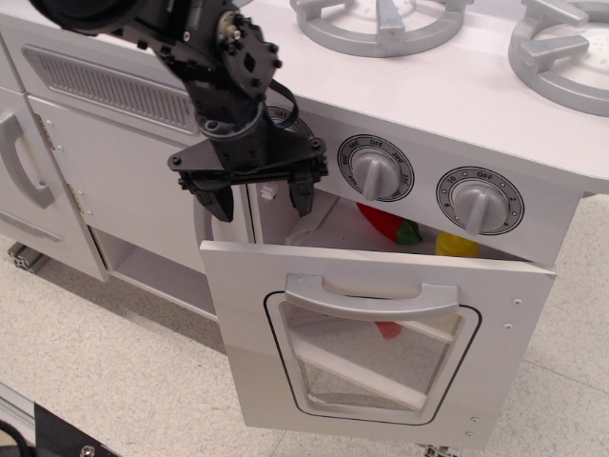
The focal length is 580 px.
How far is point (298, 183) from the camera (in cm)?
37.9
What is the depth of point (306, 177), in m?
0.377
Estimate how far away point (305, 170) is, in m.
0.378
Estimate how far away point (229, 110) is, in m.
0.314
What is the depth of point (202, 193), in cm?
38.8
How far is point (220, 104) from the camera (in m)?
0.312
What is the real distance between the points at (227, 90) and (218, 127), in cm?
3.3
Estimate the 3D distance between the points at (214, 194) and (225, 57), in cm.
13.2
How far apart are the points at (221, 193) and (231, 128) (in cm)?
9.0
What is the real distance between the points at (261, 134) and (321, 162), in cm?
4.7
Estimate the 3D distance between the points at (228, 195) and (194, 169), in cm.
5.9
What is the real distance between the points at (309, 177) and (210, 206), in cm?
7.5
